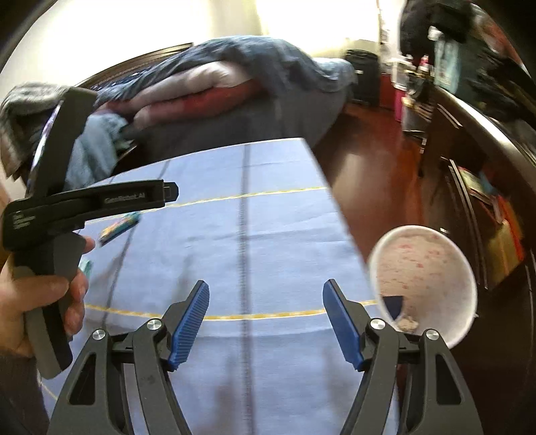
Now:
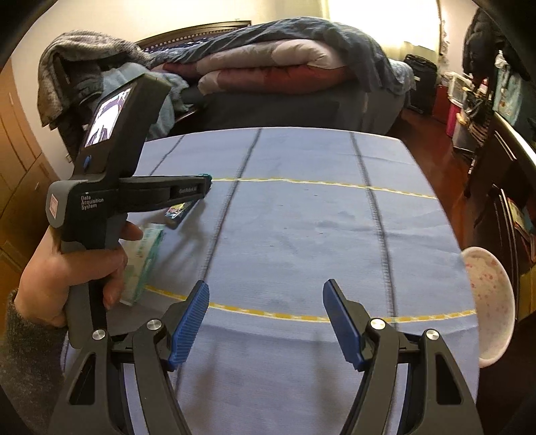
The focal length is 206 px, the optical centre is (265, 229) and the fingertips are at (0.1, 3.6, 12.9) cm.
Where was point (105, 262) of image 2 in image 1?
[50, 287]
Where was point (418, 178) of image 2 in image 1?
[308, 173]
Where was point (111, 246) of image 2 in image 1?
[61, 273]
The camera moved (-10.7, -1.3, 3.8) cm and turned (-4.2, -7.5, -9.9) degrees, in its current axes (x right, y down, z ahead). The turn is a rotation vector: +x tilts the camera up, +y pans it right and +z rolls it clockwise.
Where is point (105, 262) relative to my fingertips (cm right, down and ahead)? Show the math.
Same point in image 1: (50, 287)
Lens distortion: too large to triangulate
Estimated depth ≈ 11.1 cm
Right of the camera ≈ -11.3 cm
Down from the camera ≈ 2.3 cm
From the fingertips = (right, down, depth) − fingertips = (-11.3, 2.3, 11.1) − (0.1, 3.6, 12.9) = (-11.4, -1.3, -1.8) cm
Would closing now pinch that exact spot? no
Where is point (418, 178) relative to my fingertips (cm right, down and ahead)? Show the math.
Same point in image 1: (308, 173)
Lens distortion: too large to triangulate
Estimated depth ≈ 23.0 cm
Right of the camera ≈ 22.2 cm
Down from the camera ≈ -7.4 cm
From the fingertips = (right, down, depth) − fingertips = (22.2, -7.4, 23.0) − (0.1, 3.6, 12.9) = (22.1, -11.0, 10.1) cm
Would closing now pinch that exact spot? no
